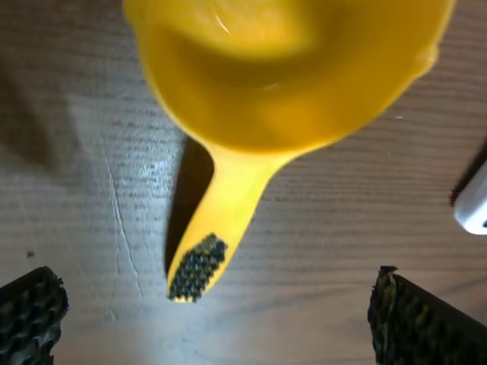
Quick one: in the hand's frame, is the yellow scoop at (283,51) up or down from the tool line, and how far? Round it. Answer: up by 0.06 meters
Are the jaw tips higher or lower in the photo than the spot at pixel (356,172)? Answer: lower
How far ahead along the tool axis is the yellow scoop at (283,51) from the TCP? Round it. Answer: 0.04 meters
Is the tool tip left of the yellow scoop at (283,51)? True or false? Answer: true
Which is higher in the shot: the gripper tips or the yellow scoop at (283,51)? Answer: the yellow scoop at (283,51)
